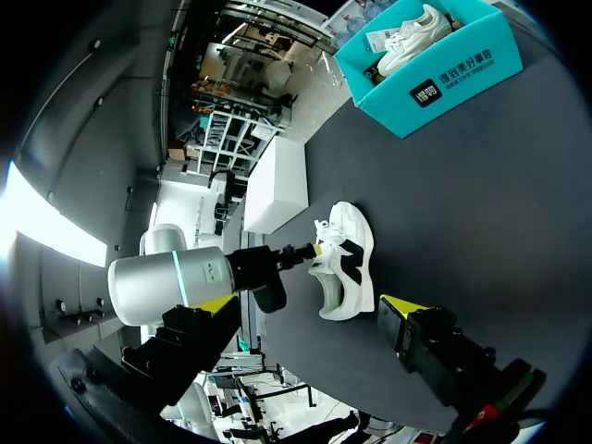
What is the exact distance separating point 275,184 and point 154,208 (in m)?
4.806

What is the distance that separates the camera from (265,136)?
3385mm

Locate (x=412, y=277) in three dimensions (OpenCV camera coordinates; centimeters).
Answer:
(20.4, 10.0, 34.2)

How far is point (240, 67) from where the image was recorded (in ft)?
12.154

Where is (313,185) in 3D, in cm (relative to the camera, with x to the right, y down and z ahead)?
(1.2, -15.5, 70.3)

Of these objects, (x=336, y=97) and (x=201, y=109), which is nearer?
(x=336, y=97)

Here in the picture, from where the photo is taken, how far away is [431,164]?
326 mm

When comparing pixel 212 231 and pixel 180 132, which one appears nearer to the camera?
pixel 180 132

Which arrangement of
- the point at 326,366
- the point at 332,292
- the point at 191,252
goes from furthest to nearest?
the point at 326,366 → the point at 332,292 → the point at 191,252

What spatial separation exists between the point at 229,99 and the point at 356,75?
125.56 inches

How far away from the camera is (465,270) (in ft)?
0.816

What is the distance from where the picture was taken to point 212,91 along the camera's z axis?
7.635 feet

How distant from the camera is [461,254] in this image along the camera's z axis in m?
0.261

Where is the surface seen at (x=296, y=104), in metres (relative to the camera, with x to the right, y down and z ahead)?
(-0.250, -2.298, 3.085)

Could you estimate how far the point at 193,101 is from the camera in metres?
2.334

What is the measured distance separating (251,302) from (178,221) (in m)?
3.836

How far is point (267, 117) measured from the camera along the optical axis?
3036 millimetres

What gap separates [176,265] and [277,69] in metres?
5.314

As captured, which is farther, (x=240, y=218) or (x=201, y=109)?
(x=201, y=109)

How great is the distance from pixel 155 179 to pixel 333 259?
544.1 cm

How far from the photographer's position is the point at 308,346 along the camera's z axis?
0.600 m

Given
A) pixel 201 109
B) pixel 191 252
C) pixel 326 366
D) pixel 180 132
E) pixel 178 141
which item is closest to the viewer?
pixel 191 252

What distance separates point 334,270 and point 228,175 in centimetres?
367.4
